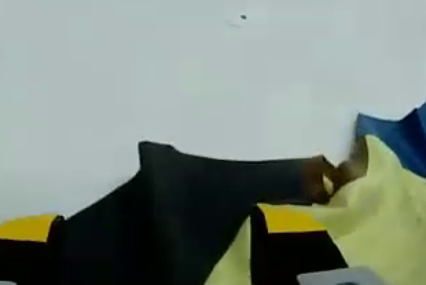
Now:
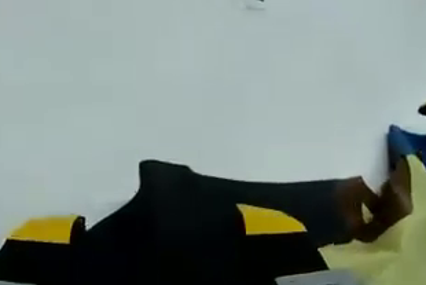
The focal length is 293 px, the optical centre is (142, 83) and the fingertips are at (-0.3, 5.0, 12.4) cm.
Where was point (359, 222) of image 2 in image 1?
[321, 190]
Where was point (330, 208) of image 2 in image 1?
[297, 181]
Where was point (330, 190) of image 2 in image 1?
[298, 166]
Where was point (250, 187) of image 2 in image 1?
[227, 165]
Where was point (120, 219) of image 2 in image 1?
[118, 197]
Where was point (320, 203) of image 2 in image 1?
[287, 173]
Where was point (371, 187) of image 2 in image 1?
[332, 163]
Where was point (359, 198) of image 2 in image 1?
[320, 172]
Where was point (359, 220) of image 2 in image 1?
[321, 189]
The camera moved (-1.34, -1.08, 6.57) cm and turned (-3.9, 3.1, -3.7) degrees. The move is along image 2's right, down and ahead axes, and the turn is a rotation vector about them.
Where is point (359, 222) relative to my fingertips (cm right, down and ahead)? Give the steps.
Match in image 1: (321, 190)
Lens distortion: too large to triangulate
Estimated depth ≈ 13.6 cm
Right of the camera ≈ 14.3 cm
Down from the camera ≈ 9.1 cm
From the fingertips = (right, down, depth) - fingertips = (14.3, 9.1, 13.6) - (-0.3, 5.0, 12.4) = (14.6, 4.1, 1.2) cm
Between the fingers? no
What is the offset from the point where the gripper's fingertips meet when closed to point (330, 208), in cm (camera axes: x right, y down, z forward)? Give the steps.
Match in image 1: (297, 181)
Lens distortion: too large to triangulate
Estimated depth ≈ 14.4 cm
Right of the camera ≈ 11.9 cm
Down from the camera ≈ 7.9 cm
From the fingertips = (right, down, depth) - fingertips = (11.9, 7.9, 14.4) - (-0.3, 5.0, 12.4) = (12.2, 2.9, 2.0) cm
Between the fingers? no
